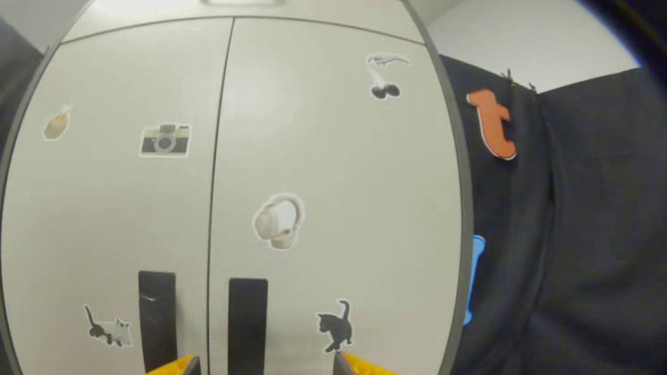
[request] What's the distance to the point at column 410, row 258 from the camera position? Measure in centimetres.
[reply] About 24.9 cm from the camera.
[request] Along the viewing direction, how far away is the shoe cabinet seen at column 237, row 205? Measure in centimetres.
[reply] The shoe cabinet seen at column 237, row 205 sits about 22.0 cm away.
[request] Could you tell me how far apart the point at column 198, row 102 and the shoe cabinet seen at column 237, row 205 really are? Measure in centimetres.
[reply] approx 11.6 cm
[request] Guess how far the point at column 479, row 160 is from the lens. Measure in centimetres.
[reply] Its depth is about 72.8 cm.
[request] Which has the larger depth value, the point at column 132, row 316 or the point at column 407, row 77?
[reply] The point at column 407, row 77, it's more distant.
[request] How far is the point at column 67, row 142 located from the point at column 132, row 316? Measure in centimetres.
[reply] Approximately 20.5 cm.
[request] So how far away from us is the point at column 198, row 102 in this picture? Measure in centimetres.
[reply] Estimated at 23.4 cm.
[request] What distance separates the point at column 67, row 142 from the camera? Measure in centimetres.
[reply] Maybe 18.9 cm.
